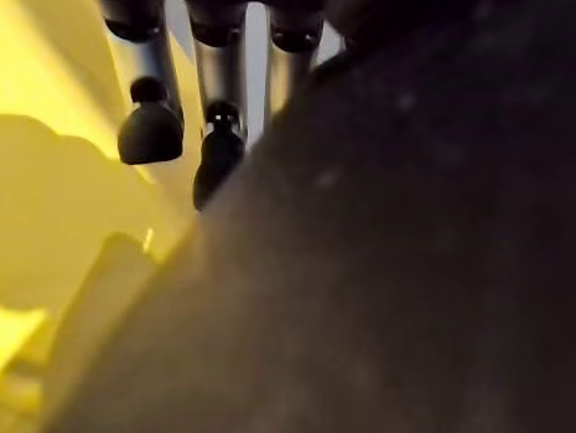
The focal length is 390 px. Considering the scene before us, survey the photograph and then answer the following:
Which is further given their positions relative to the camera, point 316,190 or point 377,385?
point 316,190

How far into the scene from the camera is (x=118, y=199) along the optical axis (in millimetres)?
99

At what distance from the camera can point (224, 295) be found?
50 millimetres

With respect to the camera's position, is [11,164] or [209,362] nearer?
[209,362]

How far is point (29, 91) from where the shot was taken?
8.7 cm

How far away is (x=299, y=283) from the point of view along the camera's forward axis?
1.88 inches

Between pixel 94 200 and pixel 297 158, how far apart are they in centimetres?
6.3

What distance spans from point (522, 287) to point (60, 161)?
9.5 cm

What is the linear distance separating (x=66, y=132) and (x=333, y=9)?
74 mm

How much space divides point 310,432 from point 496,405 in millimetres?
18

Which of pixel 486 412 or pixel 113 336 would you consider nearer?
pixel 486 412

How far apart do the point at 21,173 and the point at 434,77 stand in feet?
0.278

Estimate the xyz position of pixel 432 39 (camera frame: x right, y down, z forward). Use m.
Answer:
(0.019, -0.023, 0.052)

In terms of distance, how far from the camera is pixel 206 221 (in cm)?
6.0

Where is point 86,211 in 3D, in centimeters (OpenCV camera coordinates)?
(-4.9, -0.1, 9.3)

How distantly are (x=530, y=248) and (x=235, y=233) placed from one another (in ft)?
0.115

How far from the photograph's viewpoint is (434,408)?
3.6 cm

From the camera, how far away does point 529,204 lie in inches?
1.71

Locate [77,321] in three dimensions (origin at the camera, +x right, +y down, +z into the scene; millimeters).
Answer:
(-54, 27, 97)

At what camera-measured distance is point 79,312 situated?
0.325 ft

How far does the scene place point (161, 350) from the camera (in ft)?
0.165
